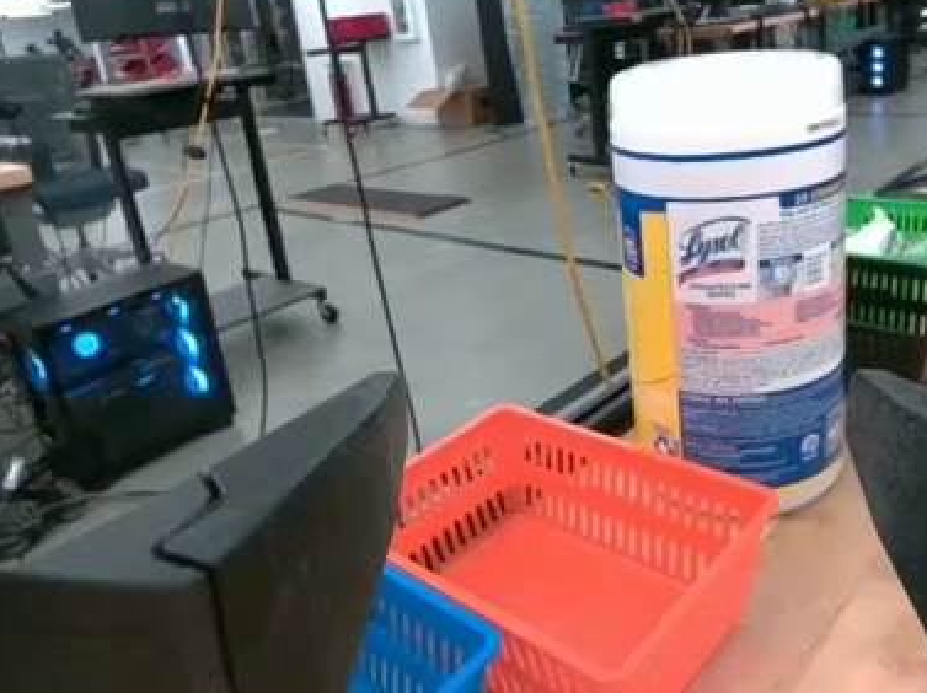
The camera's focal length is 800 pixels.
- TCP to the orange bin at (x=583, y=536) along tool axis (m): 0.214
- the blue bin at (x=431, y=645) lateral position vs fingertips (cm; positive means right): -5.1
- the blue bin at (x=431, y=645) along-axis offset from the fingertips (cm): 11.2
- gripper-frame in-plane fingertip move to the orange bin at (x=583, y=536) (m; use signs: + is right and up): [0.005, -0.198]
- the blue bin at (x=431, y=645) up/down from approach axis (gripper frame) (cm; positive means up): -16.0
